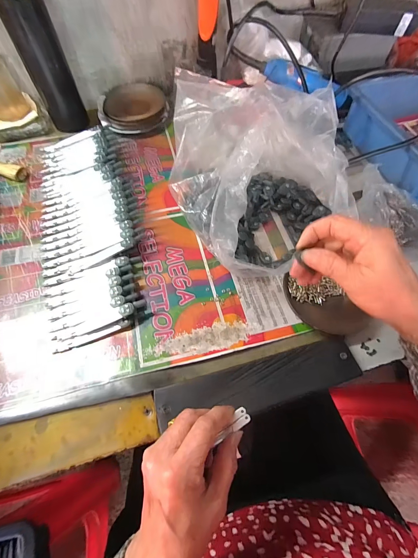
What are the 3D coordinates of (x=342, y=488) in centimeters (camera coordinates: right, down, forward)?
(18.1, 28.4, 36.8)

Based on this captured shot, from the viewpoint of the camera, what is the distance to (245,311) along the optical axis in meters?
0.345

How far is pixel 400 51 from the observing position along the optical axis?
0.582 meters

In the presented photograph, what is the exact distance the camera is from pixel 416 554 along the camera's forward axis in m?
0.320

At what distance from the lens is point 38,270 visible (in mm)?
372

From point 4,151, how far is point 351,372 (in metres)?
0.642

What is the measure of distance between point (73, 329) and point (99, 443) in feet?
0.418

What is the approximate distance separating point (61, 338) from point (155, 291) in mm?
124

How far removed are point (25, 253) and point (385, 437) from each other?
103.7cm

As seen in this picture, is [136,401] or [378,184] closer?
[136,401]

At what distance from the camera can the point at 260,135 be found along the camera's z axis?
1.091ft

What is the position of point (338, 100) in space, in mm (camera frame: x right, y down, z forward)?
(249, -341, 518)

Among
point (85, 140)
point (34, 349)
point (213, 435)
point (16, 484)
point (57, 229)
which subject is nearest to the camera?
point (213, 435)

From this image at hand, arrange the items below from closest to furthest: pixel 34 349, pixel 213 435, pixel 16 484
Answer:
pixel 213 435
pixel 16 484
pixel 34 349

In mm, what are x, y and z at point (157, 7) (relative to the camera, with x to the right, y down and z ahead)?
(-88, -461, 460)

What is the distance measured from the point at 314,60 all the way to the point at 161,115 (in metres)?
0.312

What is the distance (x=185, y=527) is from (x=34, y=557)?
254mm

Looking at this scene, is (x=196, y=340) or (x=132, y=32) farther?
(x=132, y=32)

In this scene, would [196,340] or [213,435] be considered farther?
[196,340]

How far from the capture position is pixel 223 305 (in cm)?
34.9

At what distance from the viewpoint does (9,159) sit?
1.527 feet

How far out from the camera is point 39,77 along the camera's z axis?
17.18 inches

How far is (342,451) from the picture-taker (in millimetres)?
400
